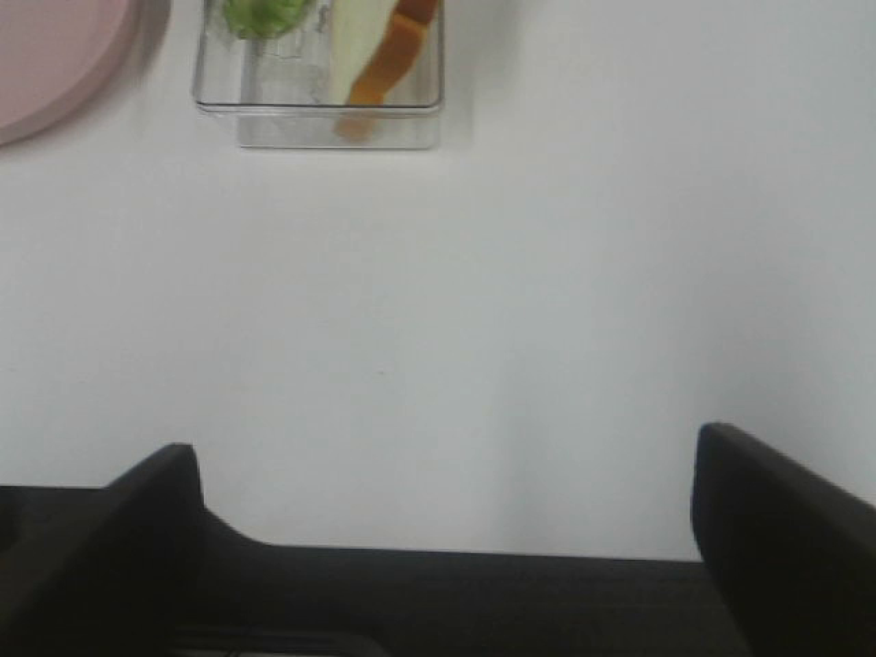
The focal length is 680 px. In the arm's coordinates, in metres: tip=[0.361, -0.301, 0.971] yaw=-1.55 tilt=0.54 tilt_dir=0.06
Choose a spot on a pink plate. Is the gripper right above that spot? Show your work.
Pink plate: pixel (62, 47)
Spot straight below the gripper: (436, 442)
Offset right in the picture ≈ -0.225 m
Offset up in the picture ≈ 0.232 m
Picture right, in the arm's axes = (cos(yaw), sin(yaw)) = (cos(-1.55), sin(-1.55)) = (0.021, -1.000)
Picture up, in the arm's axes = (-sin(yaw), cos(yaw)) = (1.000, 0.021)
Move = offset right × picture right + offset up × picture up = -0.225 × (0.021, -1.000) + 0.232 × (1.000, 0.021) = (0.227, 0.230) m
Goal = tip + move = (0.361, -0.301) + (0.227, 0.230) = (0.588, -0.071) m
Distance to move = √(0.227² + 0.230²) = 0.323 m
Lined up (within 0.02 m)? 0.323 ≥ 0.02, so no
